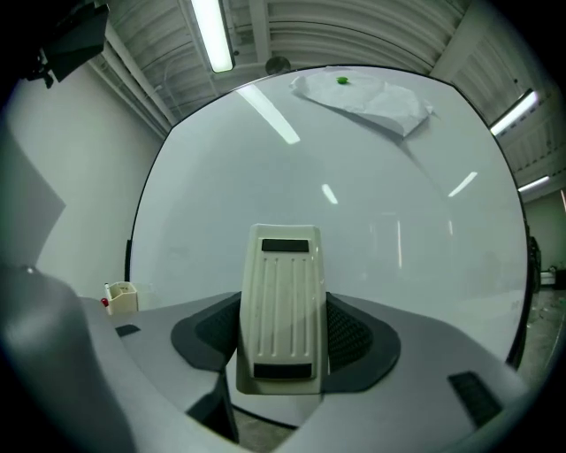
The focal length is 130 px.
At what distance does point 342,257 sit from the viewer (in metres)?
0.144

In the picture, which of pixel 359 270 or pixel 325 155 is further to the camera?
pixel 325 155

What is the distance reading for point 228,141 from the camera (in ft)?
0.845

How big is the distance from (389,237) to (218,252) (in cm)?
23.6

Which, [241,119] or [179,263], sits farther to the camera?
[241,119]

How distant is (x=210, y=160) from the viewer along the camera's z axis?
0.260 m

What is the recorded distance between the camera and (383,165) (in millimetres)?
150

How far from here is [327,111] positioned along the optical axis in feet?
0.652

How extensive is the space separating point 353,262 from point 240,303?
0.123m

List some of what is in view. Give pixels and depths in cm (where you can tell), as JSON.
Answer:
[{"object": "eraser", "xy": [281, 297], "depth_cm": 7.7}, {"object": "small green magnet", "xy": [342, 81]}]

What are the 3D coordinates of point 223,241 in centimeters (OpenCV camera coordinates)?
(-9.5, 2.3, 19.8)

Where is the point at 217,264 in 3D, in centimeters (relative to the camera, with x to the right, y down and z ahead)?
(-10.5, 5.9, 19.4)

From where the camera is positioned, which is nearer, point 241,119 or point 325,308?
point 325,308

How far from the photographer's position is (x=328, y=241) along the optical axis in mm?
152

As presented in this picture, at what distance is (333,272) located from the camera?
0.143 meters

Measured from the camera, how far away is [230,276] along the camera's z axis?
182 mm

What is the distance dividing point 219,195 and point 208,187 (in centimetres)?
4.6

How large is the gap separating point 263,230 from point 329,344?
8.9 centimetres
